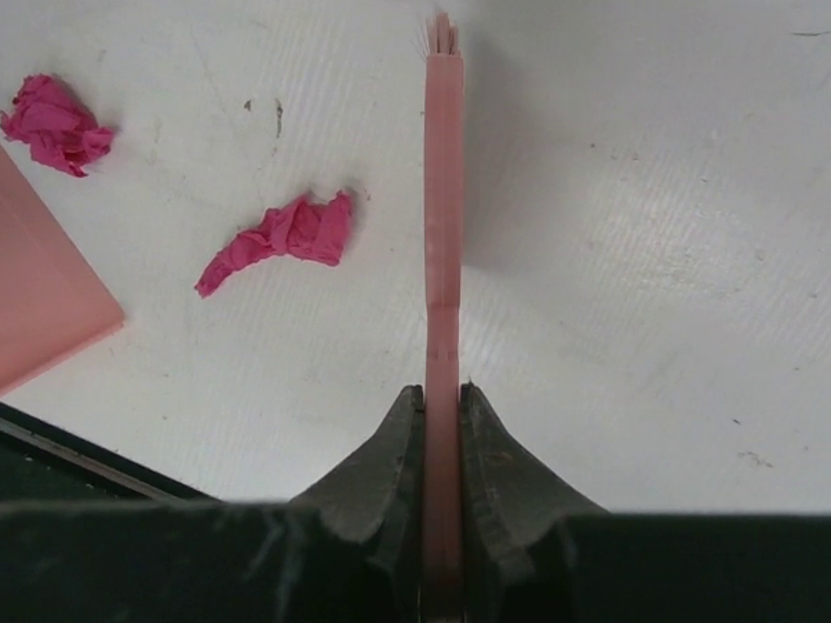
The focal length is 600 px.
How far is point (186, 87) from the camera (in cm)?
28.5
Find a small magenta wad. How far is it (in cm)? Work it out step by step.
Location: (57, 124)
Opposite edges: (30, 154), (80, 101)
Size in the image = √((80 - 30)² + (154 - 101)²) = 73 px
Actual size ≈ 3.7 cm
Depth = focal length · actual size / size in the image = 600 · 3.7 / 73 = 30.4 cm
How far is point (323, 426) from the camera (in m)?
0.337
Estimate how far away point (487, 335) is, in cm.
30.1
